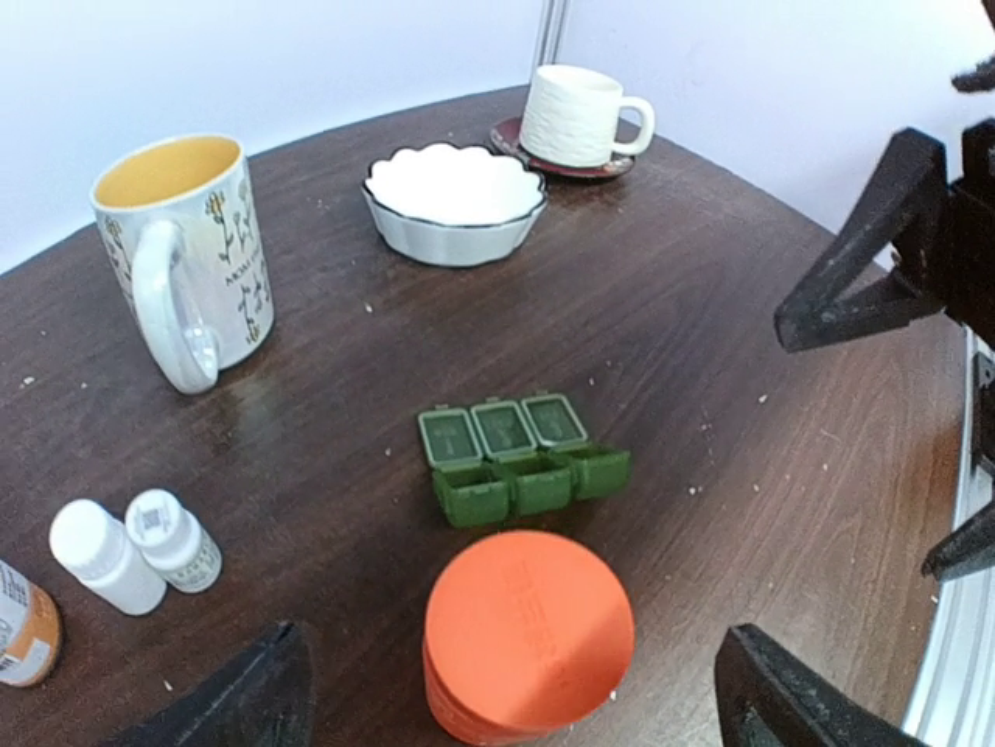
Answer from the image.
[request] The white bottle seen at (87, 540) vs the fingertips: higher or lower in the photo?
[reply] higher
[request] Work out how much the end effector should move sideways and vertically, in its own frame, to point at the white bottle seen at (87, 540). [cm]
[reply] left: 16.3 cm; down: 2.7 cm
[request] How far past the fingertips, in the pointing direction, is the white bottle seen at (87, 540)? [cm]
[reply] 4.7 cm
